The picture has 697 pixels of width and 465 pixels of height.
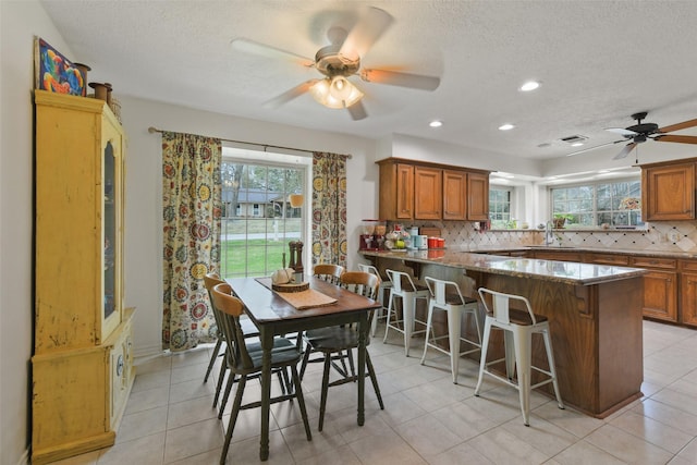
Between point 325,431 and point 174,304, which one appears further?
point 174,304

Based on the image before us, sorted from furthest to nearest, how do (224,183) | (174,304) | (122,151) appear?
(224,183) > (174,304) > (122,151)

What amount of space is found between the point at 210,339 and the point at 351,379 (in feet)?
6.62

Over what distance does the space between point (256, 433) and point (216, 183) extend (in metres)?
2.46

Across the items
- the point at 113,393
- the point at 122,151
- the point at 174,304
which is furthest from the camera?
the point at 174,304

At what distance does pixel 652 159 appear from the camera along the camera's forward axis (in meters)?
4.46

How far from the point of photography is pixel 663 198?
4387 mm

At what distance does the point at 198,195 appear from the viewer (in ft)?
11.0

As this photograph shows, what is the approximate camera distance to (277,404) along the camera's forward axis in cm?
231

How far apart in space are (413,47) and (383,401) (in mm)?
2528

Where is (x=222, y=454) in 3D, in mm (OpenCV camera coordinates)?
(-675, 1193, 1715)

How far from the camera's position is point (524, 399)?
6.78 feet

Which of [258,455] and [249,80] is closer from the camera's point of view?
[258,455]

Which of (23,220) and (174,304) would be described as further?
(174,304)

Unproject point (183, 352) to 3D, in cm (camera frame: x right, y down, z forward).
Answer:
(-169, 123, 328)

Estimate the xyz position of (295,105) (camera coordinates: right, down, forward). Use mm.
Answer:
(-551, -1329, 3330)

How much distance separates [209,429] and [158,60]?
266 centimetres

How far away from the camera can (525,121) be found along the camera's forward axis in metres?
3.79

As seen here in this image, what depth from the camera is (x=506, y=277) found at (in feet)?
9.05

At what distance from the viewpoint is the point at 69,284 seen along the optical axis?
1.82 metres

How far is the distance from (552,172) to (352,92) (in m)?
5.19

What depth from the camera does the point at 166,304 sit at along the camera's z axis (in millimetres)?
3223

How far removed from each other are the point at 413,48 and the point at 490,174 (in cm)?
392
